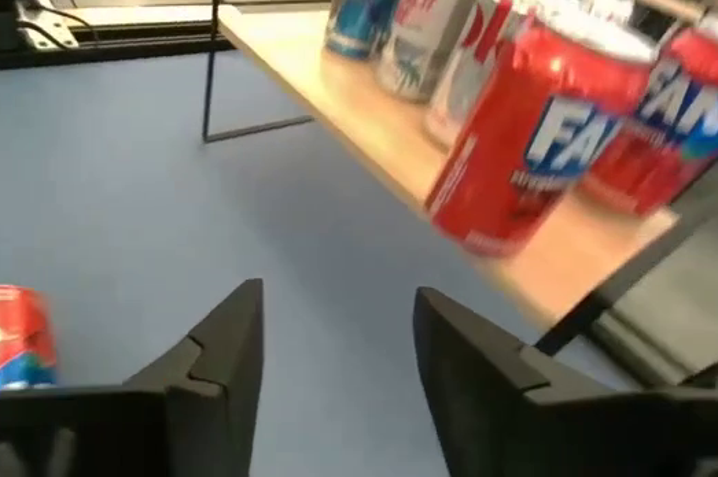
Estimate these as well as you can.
### Which side edge of the image does the slim can @ <677, 133> fail to be nearer to than the Diet Coke can @ <455, 99>, right or left?
left

### If this photo were flipped top-to-bottom, would the slim can @ <677, 133> appear to the right or left of the Diet Coke can @ <455, 99>?
right

